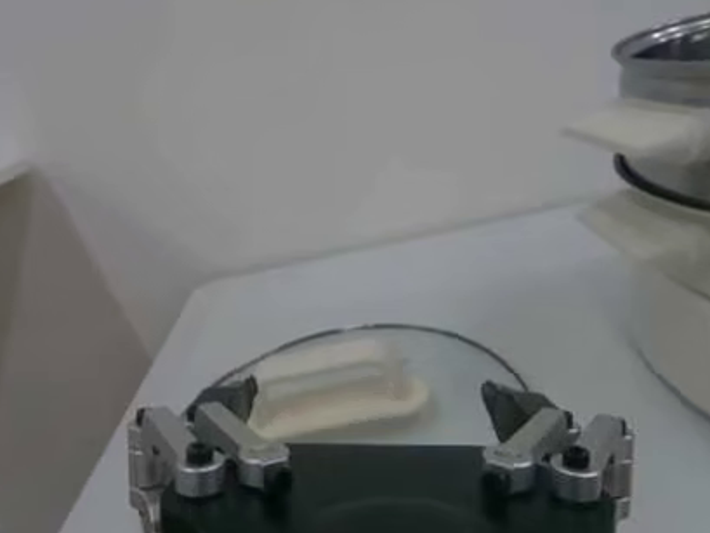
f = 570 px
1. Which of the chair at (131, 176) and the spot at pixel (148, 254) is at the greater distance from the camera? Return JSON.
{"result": null}
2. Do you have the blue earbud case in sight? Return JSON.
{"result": false}
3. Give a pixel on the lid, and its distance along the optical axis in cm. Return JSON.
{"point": [330, 389], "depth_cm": 39.9}
